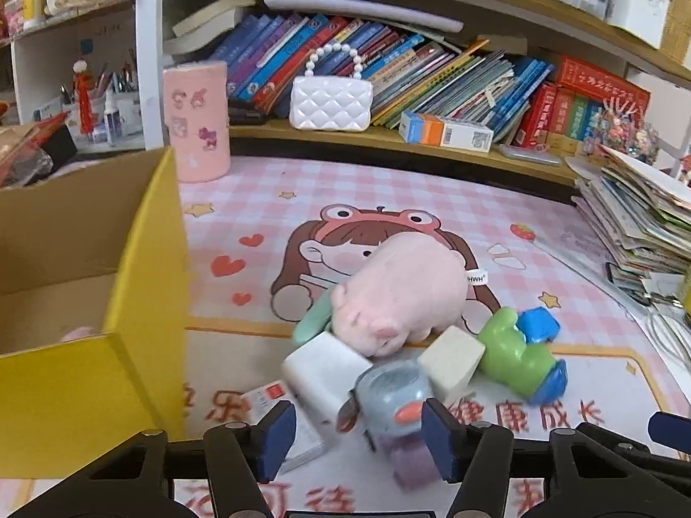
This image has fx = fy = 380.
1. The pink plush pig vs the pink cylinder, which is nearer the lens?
The pink plush pig.
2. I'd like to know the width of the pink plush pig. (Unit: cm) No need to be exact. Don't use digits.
Seven centimetres.
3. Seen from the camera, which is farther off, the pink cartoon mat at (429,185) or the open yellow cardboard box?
The pink cartoon mat.
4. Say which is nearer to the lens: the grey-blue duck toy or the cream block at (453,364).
The grey-blue duck toy.
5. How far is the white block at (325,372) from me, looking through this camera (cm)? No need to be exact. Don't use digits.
Twenty-five centimetres.
